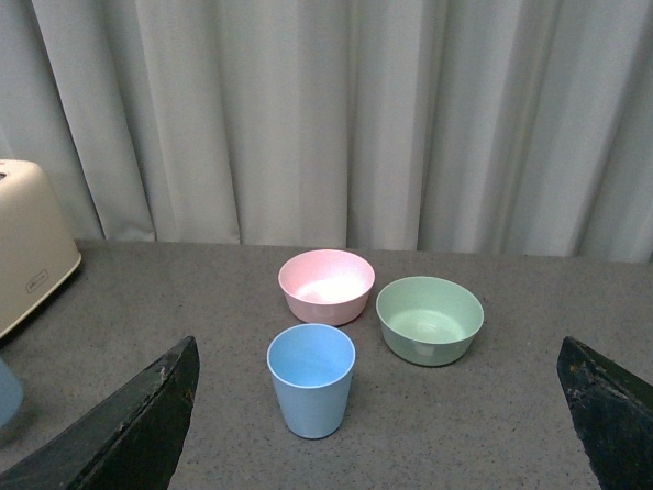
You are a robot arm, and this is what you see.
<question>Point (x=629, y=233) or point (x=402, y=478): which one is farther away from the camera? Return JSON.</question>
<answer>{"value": "point (x=629, y=233)"}</answer>
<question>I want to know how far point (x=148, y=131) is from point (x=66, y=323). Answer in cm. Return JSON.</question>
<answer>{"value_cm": 28.7}</answer>
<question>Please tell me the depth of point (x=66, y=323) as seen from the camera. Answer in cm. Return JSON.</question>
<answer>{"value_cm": 55.0}</answer>
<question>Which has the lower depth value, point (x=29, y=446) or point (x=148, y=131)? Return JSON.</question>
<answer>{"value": "point (x=29, y=446)"}</answer>
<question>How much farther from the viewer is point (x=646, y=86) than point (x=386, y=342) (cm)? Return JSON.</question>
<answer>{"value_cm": 8.1}</answer>
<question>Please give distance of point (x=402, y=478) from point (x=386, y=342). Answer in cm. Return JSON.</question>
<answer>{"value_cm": 15.9}</answer>
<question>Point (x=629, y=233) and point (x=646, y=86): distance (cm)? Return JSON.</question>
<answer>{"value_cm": 21.9}</answer>
